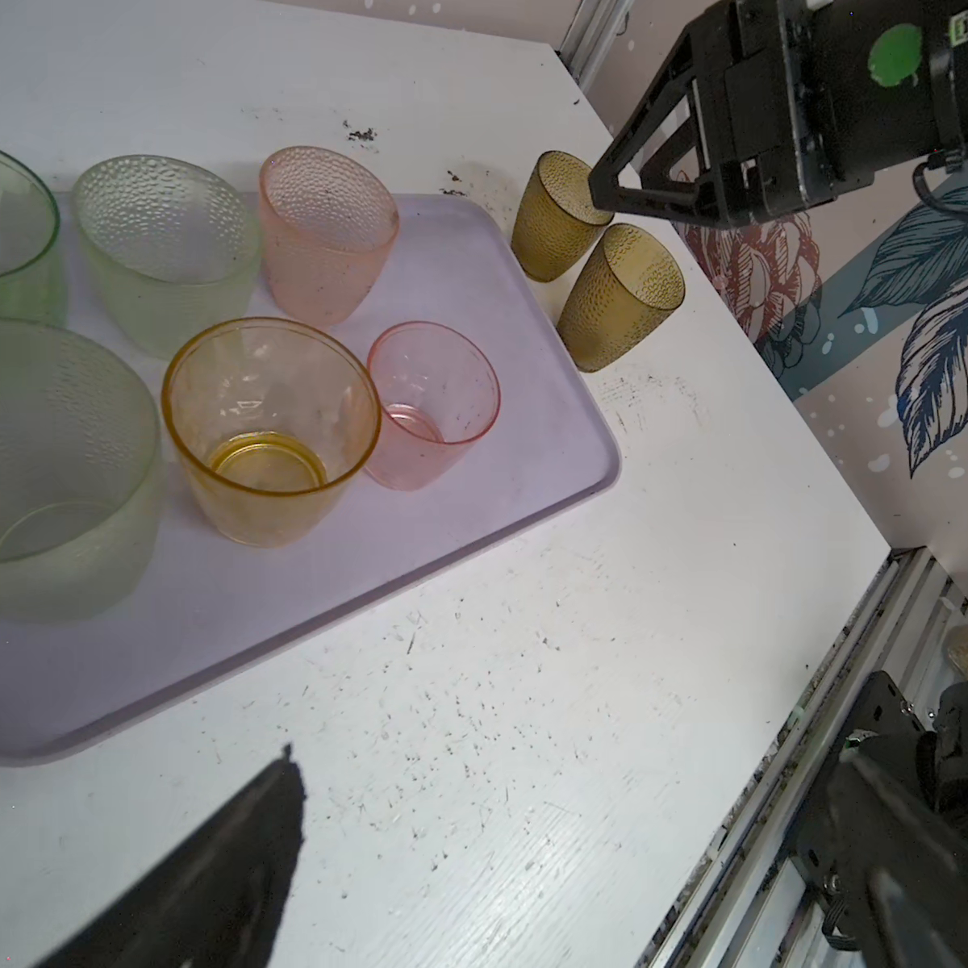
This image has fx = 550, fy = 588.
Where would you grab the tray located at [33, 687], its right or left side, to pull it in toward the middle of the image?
right

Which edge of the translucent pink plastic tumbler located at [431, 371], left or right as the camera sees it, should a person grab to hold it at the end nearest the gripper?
right

